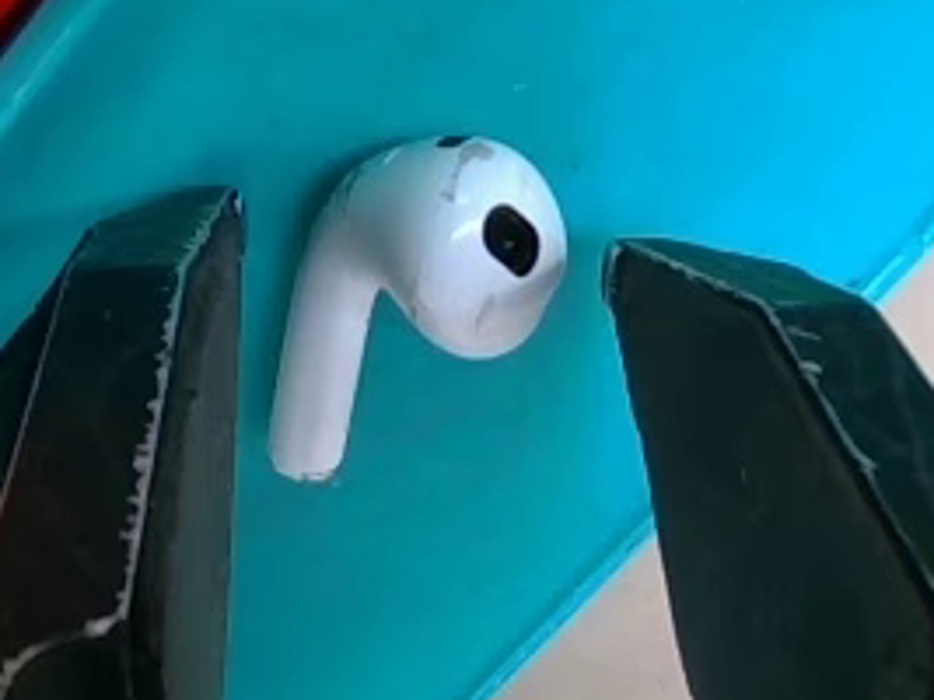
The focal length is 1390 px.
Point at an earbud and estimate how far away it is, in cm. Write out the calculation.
Position in the image: (418, 267)
Edges: (280, 364), (545, 182)
Size in the image = √((545 − 280)² + (364 − 182)²) = 321 px
Real size ≈ 2.4 cm
Depth = focal length × real size ÷ size in the image = 1390 × 2.4 ÷ 321 = 10.4 cm
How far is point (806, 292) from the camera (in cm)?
9.3
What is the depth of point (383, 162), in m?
0.10
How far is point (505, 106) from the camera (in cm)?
10.4
